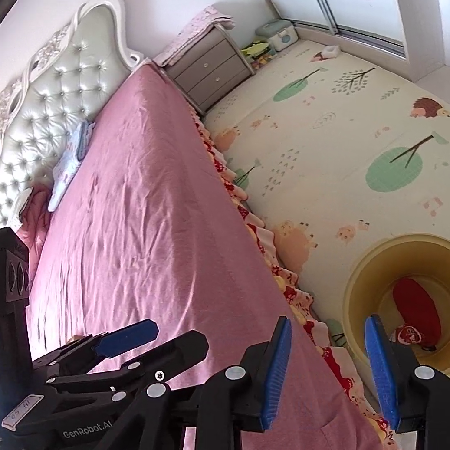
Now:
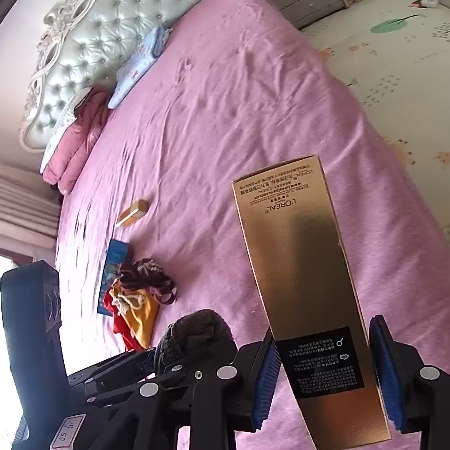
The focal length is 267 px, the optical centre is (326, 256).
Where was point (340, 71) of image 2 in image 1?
[244, 153]
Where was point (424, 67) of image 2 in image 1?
[322, 132]
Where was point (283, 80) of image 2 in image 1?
[145, 229]
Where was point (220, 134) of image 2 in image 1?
[112, 287]
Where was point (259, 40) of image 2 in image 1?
[136, 169]
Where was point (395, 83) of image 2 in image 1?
[294, 157]
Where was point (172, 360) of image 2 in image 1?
moved
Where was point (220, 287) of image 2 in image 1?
hidden
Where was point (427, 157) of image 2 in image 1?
[329, 237]
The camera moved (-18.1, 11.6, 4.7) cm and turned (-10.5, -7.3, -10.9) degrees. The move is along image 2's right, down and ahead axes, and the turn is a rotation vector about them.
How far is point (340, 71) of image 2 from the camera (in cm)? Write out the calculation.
Match in image 1: (244, 153)
Lens distortion: too large to triangulate
Estimated depth ~ 98.2 cm
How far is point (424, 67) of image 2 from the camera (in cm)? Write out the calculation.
Match in image 1: (322, 132)
Lens distortion: too large to triangulate
Estimated depth ~ 83.1 cm
